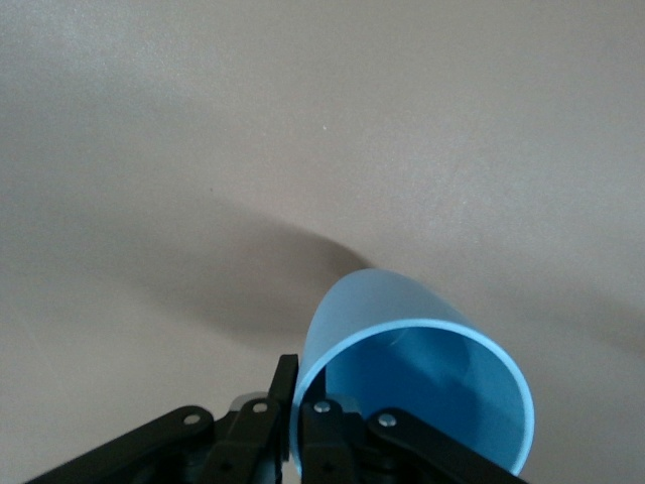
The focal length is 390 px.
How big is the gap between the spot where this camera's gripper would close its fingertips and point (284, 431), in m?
0.04

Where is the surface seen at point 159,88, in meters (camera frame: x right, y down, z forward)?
(-0.087, -0.083, 0.204)

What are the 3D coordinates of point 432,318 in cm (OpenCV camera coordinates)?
(3.3, 2.2, 11.9)

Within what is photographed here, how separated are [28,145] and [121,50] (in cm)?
7.1

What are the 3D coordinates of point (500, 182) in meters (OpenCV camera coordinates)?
(0.103, -0.038, 0.230)

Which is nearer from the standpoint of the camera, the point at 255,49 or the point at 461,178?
the point at 255,49

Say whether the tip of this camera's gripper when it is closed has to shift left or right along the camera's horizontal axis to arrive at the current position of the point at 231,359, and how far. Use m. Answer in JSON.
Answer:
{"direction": "left", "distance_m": 0.048}

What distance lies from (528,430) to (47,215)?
25.0 centimetres

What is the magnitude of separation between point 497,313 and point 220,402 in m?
0.19

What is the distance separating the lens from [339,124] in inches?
8.49

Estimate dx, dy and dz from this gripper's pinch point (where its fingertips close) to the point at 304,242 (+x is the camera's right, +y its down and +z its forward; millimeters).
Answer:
(-2, -64, 65)

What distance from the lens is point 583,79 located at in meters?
0.22

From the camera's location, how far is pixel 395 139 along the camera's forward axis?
8.65 inches

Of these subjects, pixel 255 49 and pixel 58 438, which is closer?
pixel 255 49

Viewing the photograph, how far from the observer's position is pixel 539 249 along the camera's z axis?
24.2 cm

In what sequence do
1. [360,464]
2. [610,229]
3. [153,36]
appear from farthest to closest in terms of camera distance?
[610,229] > [153,36] > [360,464]

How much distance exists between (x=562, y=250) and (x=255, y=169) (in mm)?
194

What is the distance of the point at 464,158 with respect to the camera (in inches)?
8.87

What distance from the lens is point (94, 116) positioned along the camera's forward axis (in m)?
0.20

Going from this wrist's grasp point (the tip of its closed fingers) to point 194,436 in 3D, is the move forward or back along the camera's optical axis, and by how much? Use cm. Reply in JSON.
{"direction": "back", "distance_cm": 5.9}

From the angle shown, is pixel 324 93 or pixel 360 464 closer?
pixel 360 464

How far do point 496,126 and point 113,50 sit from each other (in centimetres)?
21.0

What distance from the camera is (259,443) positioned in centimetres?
9.5

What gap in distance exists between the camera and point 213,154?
21.4 cm

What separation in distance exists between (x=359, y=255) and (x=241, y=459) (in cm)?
15.7

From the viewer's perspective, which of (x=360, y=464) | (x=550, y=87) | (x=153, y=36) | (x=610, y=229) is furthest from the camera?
(x=610, y=229)

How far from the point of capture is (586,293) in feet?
0.82
